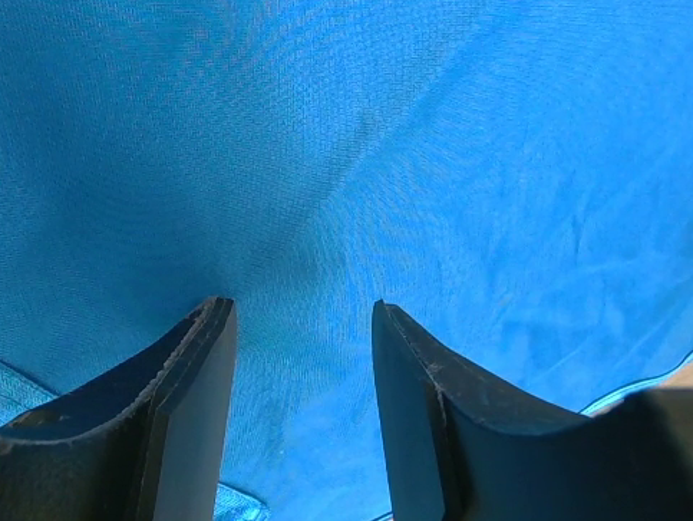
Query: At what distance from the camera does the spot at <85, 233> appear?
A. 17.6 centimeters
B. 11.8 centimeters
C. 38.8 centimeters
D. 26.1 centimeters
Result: B.
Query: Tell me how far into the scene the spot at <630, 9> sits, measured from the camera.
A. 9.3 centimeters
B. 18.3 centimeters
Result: B.
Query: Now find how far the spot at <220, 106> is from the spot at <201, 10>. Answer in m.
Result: 0.020 meters.
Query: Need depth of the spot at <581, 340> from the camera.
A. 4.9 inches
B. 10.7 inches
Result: B.
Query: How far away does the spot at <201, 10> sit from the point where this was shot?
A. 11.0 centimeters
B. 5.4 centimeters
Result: A.
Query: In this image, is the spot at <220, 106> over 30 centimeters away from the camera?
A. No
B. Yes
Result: A.
